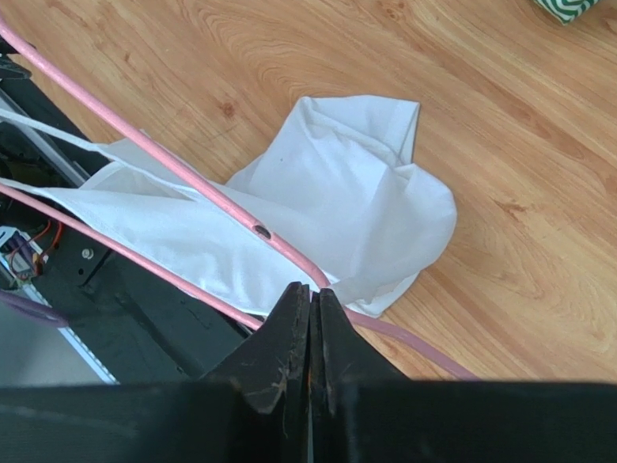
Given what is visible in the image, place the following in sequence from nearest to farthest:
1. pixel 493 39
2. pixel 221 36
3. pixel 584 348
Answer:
pixel 584 348 → pixel 493 39 → pixel 221 36

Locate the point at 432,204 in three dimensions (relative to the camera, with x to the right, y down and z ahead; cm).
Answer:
(9.6, -2.1, 39.3)

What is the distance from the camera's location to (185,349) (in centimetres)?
46.3

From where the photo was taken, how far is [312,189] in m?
0.41

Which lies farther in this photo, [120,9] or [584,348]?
[120,9]

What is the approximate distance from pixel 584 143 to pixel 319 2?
0.25 m

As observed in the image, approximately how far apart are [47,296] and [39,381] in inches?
3.38

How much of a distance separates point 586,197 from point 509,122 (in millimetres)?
81

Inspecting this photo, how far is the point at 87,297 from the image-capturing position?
0.50 m

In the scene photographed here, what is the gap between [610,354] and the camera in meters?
0.36

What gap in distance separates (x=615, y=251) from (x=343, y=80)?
254 millimetres

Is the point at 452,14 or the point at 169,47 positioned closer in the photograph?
the point at 452,14

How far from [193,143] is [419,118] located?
0.21m

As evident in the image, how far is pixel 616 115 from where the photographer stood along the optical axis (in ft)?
1.23

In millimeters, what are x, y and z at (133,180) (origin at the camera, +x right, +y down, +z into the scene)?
(-136, -40, 398)

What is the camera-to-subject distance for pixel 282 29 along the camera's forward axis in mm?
465

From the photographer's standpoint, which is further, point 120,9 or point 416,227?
point 120,9

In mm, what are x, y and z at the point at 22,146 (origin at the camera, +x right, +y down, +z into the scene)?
(-296, -89, 530)

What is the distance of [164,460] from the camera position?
31mm

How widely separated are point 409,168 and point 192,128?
0.21 m

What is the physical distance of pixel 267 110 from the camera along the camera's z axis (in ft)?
1.52

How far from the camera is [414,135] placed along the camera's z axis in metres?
0.42

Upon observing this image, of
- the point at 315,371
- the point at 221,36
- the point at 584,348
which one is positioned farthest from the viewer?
the point at 221,36
